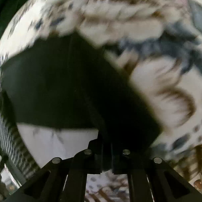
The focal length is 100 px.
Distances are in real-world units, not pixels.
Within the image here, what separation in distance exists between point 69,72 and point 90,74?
25 millimetres

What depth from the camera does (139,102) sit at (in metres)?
0.087

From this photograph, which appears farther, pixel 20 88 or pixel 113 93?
pixel 20 88

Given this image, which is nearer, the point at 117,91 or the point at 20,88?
the point at 117,91

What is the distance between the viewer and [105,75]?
0.304 ft

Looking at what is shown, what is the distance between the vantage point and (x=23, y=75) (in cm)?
12.4

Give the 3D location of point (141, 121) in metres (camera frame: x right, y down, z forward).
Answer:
(0.039, 0.019, 0.089)

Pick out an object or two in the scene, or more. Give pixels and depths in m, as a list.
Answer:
- sweater sleeve [77,85]: 0.103 m

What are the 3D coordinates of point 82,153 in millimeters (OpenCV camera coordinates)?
(-16, 43, 75)

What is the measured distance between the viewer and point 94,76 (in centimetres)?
9.6

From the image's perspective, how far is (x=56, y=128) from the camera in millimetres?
126

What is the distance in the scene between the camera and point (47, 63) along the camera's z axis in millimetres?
109

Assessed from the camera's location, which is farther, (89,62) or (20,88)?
(20,88)

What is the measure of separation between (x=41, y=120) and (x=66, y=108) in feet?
0.182

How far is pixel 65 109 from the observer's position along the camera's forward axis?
0.114 metres

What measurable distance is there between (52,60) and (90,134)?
0.098 meters

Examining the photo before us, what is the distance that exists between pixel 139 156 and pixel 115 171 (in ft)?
0.073

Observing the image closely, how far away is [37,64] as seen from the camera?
0.113 meters
